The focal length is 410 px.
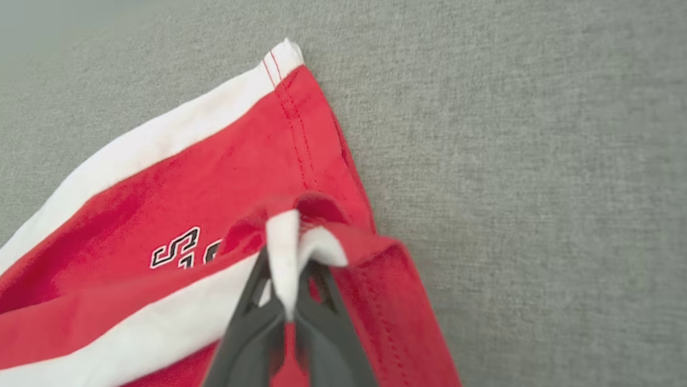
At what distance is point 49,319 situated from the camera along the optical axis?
14.1 centimetres

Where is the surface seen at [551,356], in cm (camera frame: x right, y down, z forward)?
(5.9, 4.6, 12.3)

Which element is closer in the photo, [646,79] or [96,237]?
[646,79]

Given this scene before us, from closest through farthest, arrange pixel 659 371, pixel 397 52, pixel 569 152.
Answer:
pixel 659 371 → pixel 569 152 → pixel 397 52

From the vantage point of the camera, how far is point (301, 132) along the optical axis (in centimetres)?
17.3

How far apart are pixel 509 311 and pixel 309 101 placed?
4.31 inches

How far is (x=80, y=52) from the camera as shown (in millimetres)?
275

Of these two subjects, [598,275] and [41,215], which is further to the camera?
[41,215]

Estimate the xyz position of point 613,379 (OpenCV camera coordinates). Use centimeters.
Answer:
(7.2, 5.0, 11.8)

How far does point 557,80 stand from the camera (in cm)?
15.6

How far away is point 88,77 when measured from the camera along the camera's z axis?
0.836ft

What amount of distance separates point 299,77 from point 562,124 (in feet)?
0.334

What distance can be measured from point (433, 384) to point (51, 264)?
18.4 cm

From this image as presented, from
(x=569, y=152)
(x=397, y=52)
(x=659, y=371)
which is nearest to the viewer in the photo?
(x=659, y=371)

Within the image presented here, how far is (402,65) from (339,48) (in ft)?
0.108

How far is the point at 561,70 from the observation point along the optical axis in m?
0.157

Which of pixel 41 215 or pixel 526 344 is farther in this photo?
pixel 41 215

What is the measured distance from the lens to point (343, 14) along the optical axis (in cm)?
20.3

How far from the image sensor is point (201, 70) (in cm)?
21.7

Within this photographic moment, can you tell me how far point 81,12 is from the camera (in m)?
0.663

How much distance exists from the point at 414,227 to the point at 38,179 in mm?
226

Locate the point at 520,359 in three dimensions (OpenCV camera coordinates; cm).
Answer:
(5.1, 4.8, 12.5)

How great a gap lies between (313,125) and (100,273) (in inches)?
4.73
